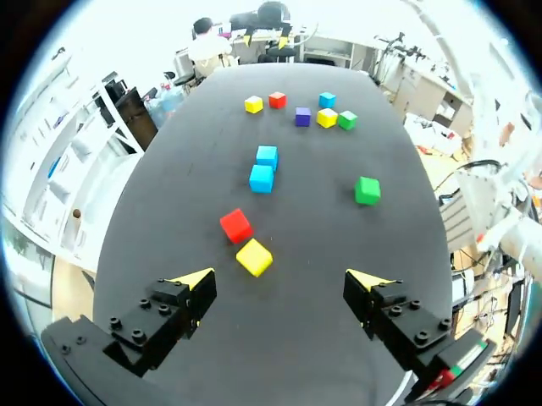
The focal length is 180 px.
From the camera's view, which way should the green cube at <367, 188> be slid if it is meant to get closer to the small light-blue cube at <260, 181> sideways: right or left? Left.
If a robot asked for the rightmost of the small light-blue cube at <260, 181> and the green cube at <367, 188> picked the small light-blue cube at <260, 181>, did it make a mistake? Yes.
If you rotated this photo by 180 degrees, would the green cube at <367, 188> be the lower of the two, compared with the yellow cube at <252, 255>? Yes.
